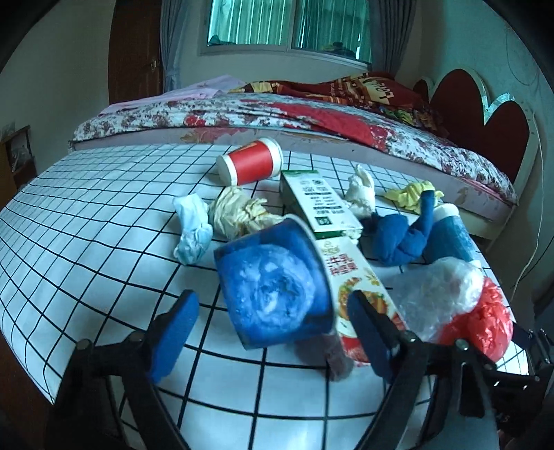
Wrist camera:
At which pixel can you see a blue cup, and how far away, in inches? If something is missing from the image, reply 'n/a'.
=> (273, 290), 3.8 inches
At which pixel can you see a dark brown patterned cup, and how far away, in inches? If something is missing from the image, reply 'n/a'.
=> n/a
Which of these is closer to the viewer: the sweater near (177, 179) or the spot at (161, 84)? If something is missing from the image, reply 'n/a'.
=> n/a
